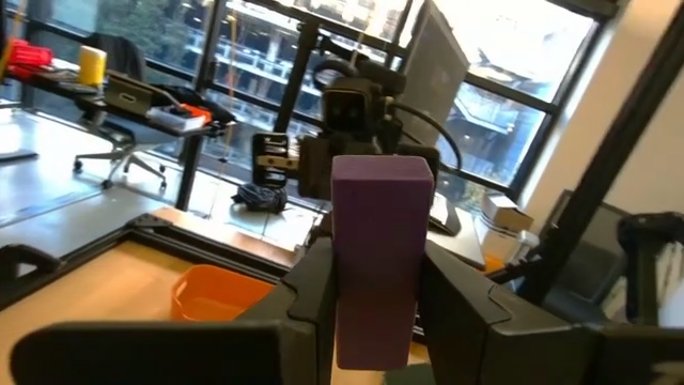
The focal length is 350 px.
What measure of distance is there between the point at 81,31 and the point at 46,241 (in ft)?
7.783

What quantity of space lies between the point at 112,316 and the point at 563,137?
3.326m

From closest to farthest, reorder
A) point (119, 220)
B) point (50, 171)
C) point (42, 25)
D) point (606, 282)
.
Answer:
1. point (606, 282)
2. point (119, 220)
3. point (50, 171)
4. point (42, 25)

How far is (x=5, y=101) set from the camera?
3139 millimetres

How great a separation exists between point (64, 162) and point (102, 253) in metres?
2.968

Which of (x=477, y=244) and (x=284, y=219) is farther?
(x=284, y=219)

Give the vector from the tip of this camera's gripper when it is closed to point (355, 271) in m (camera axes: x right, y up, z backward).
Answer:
(-0.007, -0.002, 0.014)

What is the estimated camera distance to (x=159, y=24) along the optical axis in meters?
3.183

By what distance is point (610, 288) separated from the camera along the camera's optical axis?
202.5cm

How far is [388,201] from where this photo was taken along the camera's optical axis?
86 millimetres

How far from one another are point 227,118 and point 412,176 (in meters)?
2.479

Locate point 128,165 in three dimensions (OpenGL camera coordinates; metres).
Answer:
(-1.890, 0.268, -2.993)

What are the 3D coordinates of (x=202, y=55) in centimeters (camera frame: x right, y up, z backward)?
(-134.1, 132.2, -322.5)

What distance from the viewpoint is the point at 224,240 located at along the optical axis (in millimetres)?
738

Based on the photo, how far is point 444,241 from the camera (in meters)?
1.058

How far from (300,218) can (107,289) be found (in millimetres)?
2747

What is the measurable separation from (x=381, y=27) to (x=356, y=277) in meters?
3.488

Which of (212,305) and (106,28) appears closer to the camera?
(212,305)

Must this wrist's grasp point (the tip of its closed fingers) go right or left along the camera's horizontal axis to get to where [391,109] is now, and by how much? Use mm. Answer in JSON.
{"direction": "right", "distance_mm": 45}

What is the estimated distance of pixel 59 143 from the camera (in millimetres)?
3086

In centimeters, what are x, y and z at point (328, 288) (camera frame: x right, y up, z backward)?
(-0.4, -2.0, -7.5)

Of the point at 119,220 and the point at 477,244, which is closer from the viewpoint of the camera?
the point at 477,244

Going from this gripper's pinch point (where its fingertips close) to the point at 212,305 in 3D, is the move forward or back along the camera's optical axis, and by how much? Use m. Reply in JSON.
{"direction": "forward", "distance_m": 0.444}

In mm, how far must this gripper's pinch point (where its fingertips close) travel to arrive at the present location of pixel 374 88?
305

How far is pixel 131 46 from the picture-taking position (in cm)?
287.3

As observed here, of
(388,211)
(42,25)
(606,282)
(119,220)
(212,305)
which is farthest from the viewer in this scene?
(42,25)

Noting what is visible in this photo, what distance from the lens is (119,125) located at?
2705 millimetres
